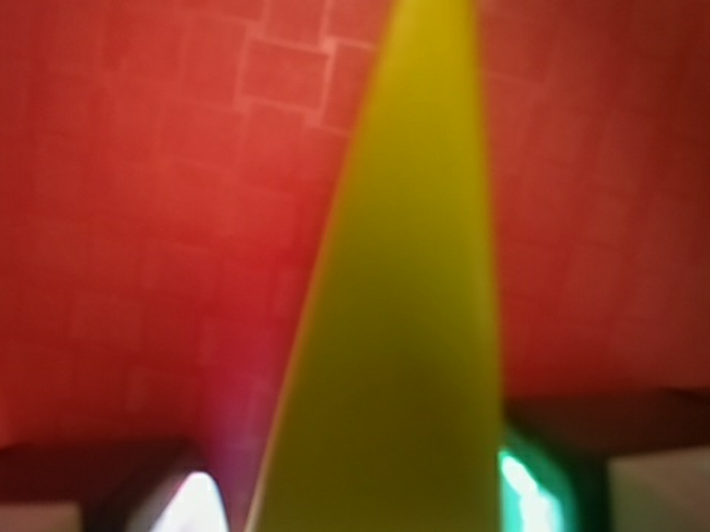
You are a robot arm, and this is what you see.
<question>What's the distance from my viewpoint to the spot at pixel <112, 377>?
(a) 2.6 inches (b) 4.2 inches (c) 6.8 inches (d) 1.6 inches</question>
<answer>a</answer>
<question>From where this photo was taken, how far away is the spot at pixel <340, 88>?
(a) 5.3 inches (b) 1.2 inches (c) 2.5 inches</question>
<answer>c</answer>
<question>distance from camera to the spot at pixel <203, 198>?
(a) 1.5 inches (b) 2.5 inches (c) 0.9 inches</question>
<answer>b</answer>
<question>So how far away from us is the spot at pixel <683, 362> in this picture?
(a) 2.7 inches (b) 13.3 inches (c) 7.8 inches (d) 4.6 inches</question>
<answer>a</answer>
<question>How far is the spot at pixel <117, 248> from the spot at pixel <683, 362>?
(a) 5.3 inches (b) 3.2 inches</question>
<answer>b</answer>
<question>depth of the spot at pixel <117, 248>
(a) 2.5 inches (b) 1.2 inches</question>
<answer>a</answer>
